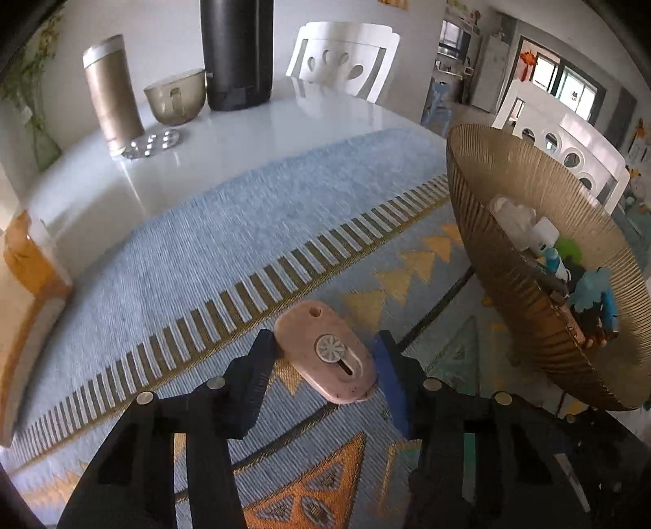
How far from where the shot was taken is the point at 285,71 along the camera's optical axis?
649 millimetres

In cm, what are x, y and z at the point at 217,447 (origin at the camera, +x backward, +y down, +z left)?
(-4.9, 4.5, 2.7)

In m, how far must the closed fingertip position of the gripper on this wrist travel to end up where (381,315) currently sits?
0.035

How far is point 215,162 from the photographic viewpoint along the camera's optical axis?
8.69 inches

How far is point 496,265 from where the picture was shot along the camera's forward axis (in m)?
0.087

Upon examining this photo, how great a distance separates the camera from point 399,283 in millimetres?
149

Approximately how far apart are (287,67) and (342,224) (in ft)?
2.706

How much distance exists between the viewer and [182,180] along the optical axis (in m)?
0.202

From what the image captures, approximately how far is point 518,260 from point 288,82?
0.589m

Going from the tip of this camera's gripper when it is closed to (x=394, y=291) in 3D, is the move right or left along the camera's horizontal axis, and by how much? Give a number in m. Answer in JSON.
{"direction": "right", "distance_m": 0.043}

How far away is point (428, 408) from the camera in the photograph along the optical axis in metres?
0.066

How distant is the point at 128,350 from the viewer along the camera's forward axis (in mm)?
110

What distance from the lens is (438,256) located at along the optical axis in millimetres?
163

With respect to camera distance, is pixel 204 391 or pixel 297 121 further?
pixel 297 121

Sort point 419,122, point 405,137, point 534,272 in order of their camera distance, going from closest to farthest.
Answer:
point 534,272 → point 405,137 → point 419,122

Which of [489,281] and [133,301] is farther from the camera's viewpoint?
[133,301]

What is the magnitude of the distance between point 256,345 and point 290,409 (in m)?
0.036

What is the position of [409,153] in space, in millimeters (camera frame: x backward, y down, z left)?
(-248, -133, -97)

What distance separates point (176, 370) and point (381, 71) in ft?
1.996

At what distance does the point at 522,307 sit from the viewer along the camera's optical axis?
0.251 ft

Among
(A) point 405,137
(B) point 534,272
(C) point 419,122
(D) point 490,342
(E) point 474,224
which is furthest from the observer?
(C) point 419,122

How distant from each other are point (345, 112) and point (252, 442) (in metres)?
0.394

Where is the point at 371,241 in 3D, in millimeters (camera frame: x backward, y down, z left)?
(-167, -21, -33)

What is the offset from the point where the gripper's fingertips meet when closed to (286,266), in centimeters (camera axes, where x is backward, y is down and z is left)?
(-2.0, -3.8, 2.2)

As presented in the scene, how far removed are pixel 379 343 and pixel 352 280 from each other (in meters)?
0.048

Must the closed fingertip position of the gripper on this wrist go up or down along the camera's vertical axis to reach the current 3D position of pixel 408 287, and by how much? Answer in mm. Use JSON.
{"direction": "up", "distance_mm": 25}

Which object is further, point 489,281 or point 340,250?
point 340,250
